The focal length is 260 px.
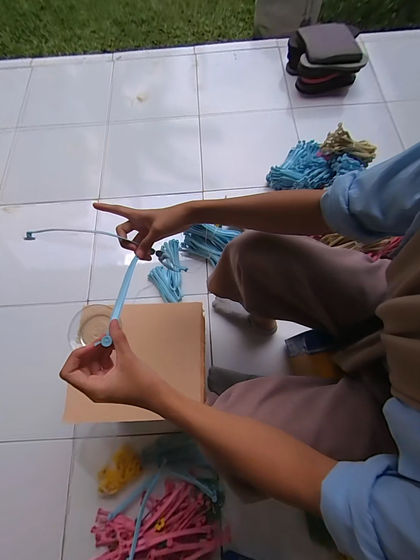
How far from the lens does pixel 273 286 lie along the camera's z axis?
1.519 ft

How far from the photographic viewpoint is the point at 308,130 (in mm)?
1133

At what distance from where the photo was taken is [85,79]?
1.219 meters

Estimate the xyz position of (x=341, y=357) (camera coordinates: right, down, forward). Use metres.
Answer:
(0.238, 0.141, 0.468)

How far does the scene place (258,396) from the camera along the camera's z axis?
1.267 feet

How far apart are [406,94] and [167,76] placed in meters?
1.034

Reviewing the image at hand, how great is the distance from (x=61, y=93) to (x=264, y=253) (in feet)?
4.765

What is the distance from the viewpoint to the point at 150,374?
0.317 meters

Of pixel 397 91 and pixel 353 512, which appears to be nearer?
pixel 353 512

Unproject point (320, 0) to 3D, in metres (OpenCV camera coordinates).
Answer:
(0.557, -1.407, 1.294)

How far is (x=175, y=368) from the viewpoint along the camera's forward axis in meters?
0.551

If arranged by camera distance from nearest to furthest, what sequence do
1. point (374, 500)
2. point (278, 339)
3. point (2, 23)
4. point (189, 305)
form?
1. point (374, 500)
2. point (189, 305)
3. point (278, 339)
4. point (2, 23)

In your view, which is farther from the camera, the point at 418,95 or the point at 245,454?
the point at 418,95

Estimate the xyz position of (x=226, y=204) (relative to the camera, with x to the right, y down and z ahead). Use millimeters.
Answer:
(27, -118, 404)

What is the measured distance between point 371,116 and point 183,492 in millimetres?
1511

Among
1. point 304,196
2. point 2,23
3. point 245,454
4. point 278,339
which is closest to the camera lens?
point 245,454

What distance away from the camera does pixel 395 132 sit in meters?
1.175

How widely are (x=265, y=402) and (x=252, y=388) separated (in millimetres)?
29

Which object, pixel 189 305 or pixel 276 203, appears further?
pixel 189 305

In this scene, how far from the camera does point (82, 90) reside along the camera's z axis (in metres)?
1.261

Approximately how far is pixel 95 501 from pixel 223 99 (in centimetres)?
161.7

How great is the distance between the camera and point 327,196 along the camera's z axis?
13.61 inches

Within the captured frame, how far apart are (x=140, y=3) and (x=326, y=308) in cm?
202.6
